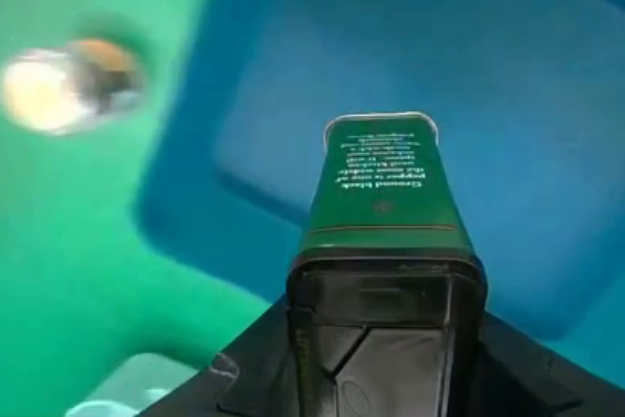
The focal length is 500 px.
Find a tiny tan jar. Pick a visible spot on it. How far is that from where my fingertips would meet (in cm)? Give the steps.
Where the fingertips would meet: at (380, 319), depth ≈ 10.9 cm
Tiny tan jar: at (68, 86), depth ≈ 21.0 cm
Forward = object depth − fingertip depth = 21.0 − 10.9 = 10.1 cm
Right of the fingertips ≈ -12.3 cm
Down from the fingertips ≈ -8.2 cm
Total distance = √(forward² + right² + down²) = √(10.1² + (-12.3)² + (-8.2)²) = 17.9 cm
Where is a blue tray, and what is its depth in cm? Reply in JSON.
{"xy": [579, 191], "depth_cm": 25.9}
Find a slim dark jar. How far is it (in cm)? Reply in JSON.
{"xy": [379, 205], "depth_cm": 9.3}
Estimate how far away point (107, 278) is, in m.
0.315
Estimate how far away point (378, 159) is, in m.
0.113
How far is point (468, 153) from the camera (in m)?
0.258
